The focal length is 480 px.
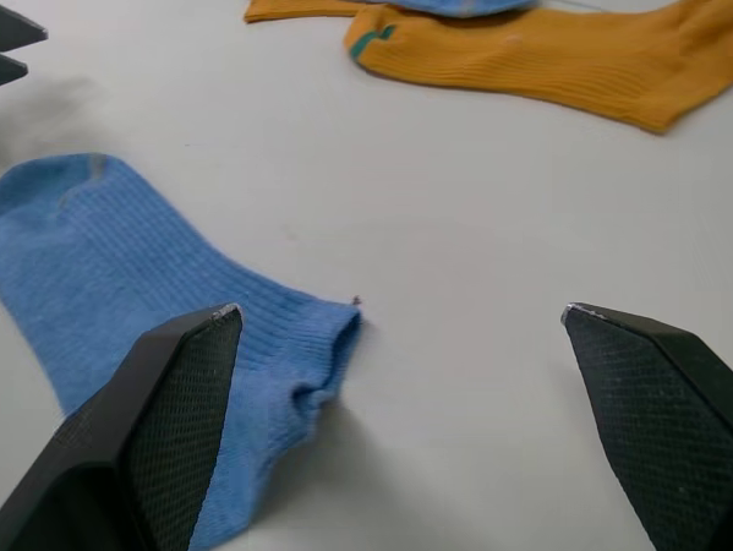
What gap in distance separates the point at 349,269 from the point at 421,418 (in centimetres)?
6.4

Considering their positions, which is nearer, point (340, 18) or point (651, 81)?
point (651, 81)

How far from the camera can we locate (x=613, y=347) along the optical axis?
8.5 cm

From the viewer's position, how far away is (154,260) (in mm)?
198

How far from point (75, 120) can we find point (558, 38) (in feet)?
0.935

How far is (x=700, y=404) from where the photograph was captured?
2.46 inches

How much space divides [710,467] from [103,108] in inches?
13.45

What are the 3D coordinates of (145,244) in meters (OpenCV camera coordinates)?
(-0.095, -0.013, 0.204)

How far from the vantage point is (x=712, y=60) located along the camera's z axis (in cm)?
20.6

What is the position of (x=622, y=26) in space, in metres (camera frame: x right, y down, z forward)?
(0.128, -0.125, 0.236)

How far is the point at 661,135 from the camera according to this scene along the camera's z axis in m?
0.194

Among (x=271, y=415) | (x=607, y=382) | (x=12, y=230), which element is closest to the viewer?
(x=607, y=382)

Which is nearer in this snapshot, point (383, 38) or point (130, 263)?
point (130, 263)

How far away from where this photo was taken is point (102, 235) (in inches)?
8.26

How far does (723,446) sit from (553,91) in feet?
0.647

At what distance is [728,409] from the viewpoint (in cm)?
6.0

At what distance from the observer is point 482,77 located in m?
0.235

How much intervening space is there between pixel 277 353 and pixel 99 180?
0.150 metres

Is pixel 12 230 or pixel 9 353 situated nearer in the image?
pixel 9 353

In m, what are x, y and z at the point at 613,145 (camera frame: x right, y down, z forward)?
(0.102, -0.054, 0.195)

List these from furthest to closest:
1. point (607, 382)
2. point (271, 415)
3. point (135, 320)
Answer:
point (135, 320) → point (271, 415) → point (607, 382)

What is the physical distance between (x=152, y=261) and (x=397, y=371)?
11.5cm

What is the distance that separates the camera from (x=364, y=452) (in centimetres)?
13.6
